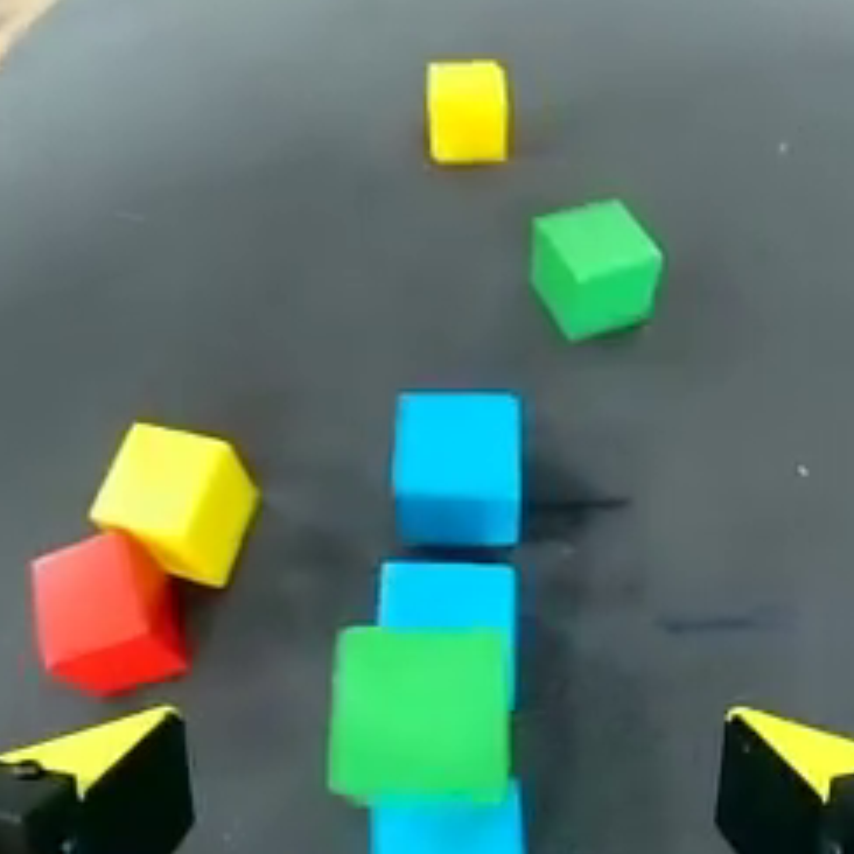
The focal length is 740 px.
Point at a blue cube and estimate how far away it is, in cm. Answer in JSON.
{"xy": [453, 470], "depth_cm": 18.1}
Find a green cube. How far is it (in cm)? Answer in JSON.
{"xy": [593, 260], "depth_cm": 21.8}
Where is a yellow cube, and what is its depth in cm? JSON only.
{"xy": [183, 495], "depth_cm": 17.7}
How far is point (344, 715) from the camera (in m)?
0.12
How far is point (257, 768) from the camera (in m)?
0.17
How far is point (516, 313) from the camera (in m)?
0.25
